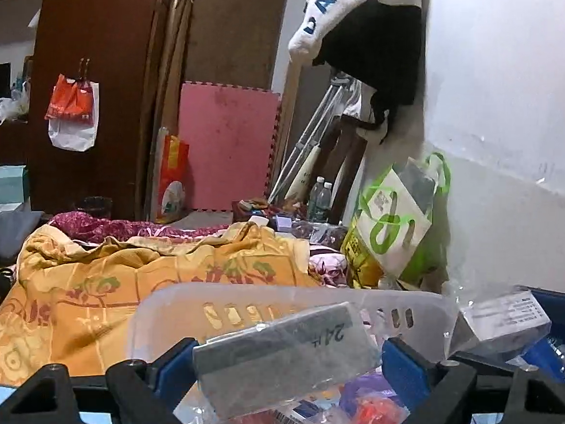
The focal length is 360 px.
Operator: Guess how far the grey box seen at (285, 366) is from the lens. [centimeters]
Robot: 13.8
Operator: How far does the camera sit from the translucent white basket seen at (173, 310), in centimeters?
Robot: 24.0
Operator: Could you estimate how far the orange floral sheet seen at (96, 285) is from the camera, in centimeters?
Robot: 81.9
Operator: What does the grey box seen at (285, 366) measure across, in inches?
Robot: 1.3
